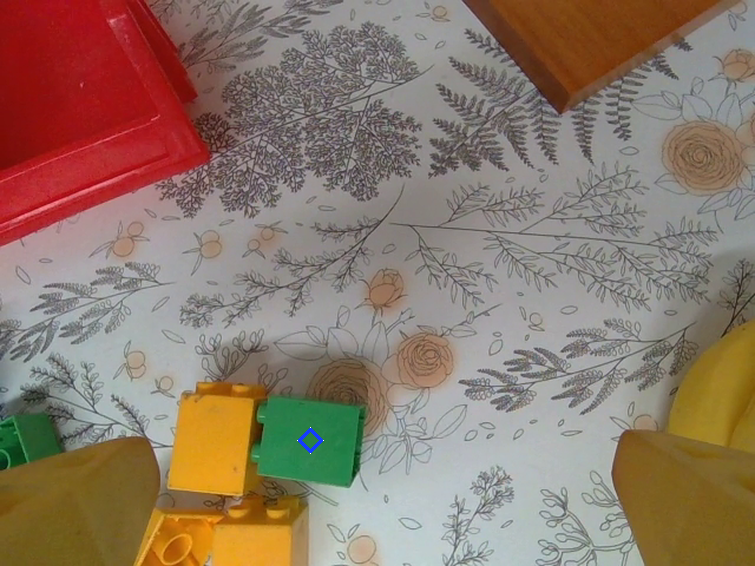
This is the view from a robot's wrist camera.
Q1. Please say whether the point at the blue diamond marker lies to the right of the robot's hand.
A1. Nope.

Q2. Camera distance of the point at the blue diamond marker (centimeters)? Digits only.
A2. 18.5

